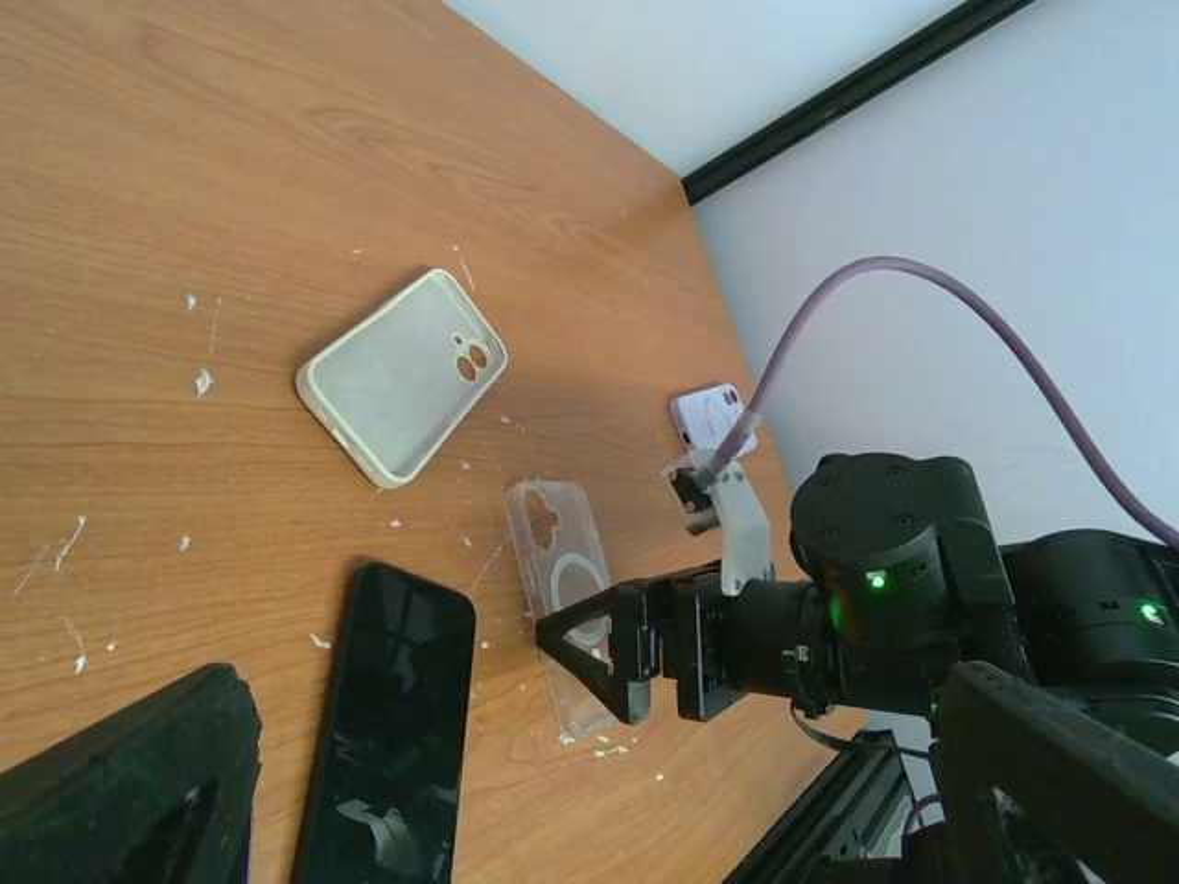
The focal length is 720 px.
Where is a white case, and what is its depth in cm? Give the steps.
Position in the image: (387, 387)
Edge pixels: (364, 320), (449, 432)
Apparent size = √((449 - 364)² + (432 - 320)²) = 141 px
Real size ≈ 7.5 cm
Depth = focal length · real size / apparent size = 720 · 7.5 / 141 = 38.3 cm
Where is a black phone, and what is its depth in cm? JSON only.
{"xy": [382, 796], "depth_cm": 29.4}
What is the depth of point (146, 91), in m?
0.334
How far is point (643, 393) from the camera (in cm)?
63.3
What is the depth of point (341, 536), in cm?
33.2
